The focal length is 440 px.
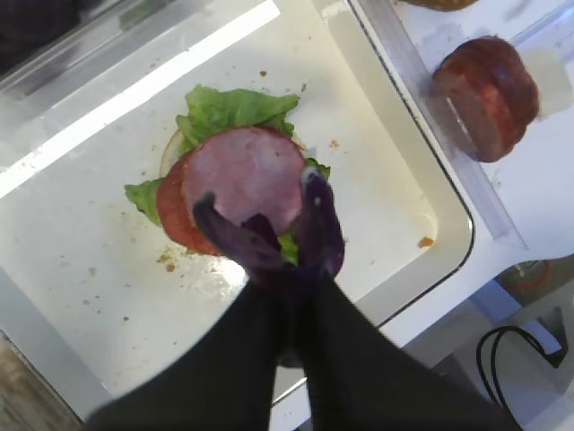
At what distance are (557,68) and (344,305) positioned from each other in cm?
27.3

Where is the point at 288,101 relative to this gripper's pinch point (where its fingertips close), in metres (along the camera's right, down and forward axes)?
(-0.001, -0.079, 0.120)

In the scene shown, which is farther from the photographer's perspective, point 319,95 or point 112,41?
point 319,95

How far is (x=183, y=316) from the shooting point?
0.27 metres

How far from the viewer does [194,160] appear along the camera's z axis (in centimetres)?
21.4

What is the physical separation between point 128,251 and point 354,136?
0.15m

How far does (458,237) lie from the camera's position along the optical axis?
279 millimetres

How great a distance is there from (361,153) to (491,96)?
0.08 metres

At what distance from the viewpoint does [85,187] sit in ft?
0.81

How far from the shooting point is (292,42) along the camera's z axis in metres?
0.26

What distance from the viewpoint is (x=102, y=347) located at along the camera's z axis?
0.856 ft

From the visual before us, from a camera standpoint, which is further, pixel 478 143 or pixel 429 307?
pixel 429 307

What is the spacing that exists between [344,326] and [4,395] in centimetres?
25.3

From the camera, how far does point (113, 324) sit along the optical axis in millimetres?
261

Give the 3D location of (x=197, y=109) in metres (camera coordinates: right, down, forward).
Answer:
(-0.048, -0.045, 0.233)

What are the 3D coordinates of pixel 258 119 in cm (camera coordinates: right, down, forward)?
(-1.6, -4.1, 23.9)

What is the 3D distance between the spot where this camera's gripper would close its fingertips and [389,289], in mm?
177

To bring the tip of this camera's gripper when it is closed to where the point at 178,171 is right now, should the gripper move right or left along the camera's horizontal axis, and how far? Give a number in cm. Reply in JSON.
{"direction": "left", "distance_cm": 5.7}

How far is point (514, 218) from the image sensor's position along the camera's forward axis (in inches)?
11.87

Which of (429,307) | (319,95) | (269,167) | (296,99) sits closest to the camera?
(269,167)

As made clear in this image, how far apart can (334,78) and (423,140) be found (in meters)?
0.07

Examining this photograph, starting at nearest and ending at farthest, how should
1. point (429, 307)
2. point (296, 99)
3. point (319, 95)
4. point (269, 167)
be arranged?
point (269, 167) < point (296, 99) < point (319, 95) < point (429, 307)

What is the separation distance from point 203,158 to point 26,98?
107mm

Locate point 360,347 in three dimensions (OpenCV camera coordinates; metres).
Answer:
(0.012, 0.026, 0.076)

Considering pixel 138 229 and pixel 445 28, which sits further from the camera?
pixel 445 28

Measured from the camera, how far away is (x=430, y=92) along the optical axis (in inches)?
10.54

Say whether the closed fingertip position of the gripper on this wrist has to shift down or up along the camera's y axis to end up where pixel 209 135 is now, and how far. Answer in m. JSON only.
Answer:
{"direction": "up", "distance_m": 0.060}
